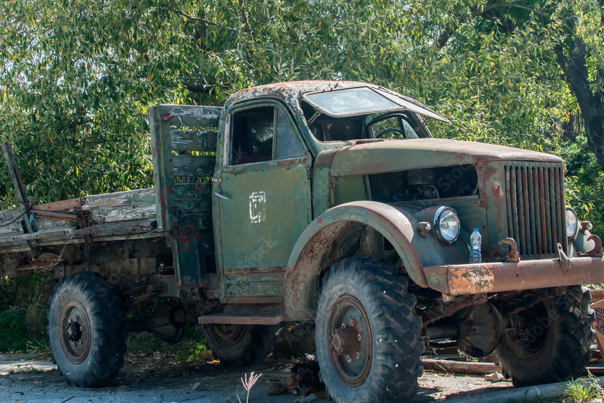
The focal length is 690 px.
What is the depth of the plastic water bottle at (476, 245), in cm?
427.3
